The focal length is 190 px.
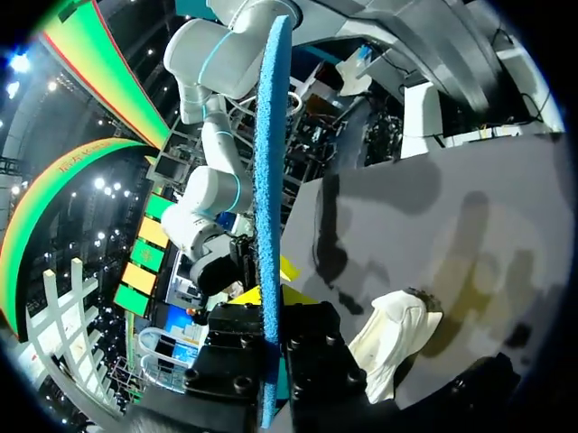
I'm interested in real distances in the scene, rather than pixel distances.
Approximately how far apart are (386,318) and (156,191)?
7.429 meters

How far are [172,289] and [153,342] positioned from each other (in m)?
2.186

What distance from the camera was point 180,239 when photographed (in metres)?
0.350

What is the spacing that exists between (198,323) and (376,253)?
5.468 meters

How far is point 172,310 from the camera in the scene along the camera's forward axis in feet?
17.510

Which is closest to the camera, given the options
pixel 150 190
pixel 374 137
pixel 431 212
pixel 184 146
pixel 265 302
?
pixel 265 302

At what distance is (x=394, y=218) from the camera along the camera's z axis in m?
0.363

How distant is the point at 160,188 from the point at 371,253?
7.275m

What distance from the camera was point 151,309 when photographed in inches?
201.21

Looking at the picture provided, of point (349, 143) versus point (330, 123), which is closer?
point (349, 143)

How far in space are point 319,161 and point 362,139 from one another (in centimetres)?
81.2

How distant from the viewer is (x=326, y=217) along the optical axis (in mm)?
643

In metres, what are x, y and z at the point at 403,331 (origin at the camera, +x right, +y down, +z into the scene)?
(0.152, 0.146, 0.172)

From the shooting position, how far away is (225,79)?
9.74 inches

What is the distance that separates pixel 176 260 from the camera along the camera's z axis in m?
5.834

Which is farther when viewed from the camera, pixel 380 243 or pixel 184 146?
pixel 184 146

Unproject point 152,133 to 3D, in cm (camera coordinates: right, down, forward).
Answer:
(-381.8, -243.6, 427.9)

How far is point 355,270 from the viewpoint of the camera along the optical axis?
0.420 m

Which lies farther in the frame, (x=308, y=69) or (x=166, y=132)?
(x=166, y=132)

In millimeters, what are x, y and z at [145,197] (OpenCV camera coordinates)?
(-4910, -677, 5608)

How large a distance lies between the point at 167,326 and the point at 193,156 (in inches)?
237.56

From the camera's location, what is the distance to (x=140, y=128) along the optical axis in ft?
12.197

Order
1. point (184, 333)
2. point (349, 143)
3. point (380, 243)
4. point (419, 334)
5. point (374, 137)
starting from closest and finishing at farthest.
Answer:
point (419, 334)
point (380, 243)
point (374, 137)
point (349, 143)
point (184, 333)
